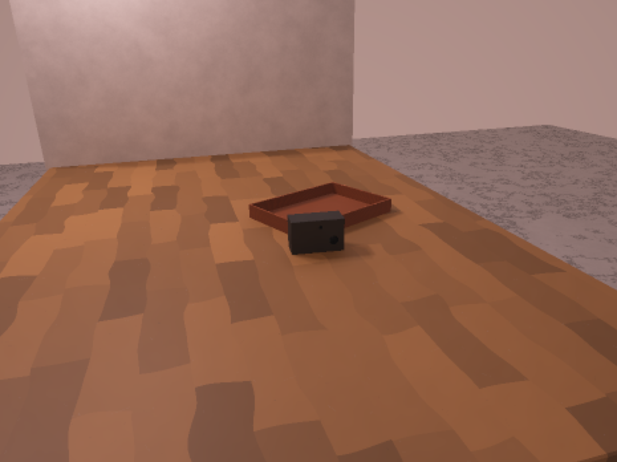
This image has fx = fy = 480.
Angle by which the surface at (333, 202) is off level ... 0 deg
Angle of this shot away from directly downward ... 68 deg
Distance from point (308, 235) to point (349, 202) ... 0.278 m
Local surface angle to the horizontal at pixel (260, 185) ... 0 deg
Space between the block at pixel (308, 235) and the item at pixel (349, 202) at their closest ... 0.010 m
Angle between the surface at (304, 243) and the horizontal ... 90 deg
